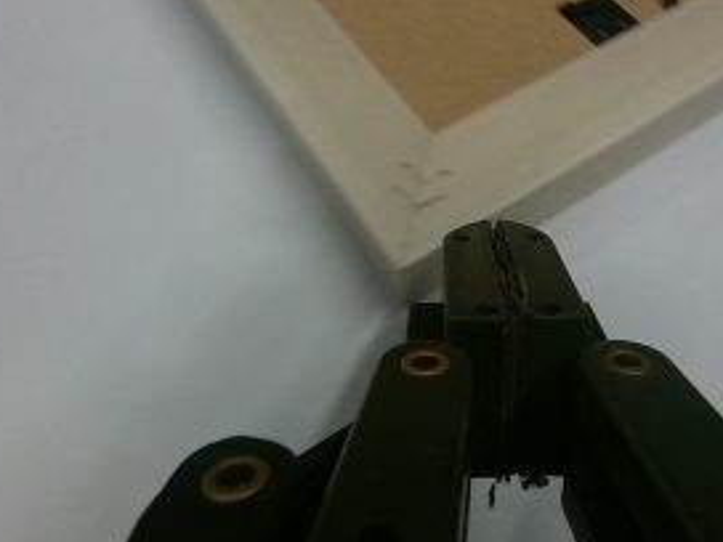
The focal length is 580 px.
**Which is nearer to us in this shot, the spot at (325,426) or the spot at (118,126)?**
the spot at (325,426)

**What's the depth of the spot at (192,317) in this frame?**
139 millimetres

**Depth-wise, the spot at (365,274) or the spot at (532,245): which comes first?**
the spot at (532,245)

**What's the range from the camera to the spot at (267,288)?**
140 millimetres

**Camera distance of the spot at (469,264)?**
93 millimetres

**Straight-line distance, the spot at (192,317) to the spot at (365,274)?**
41 millimetres

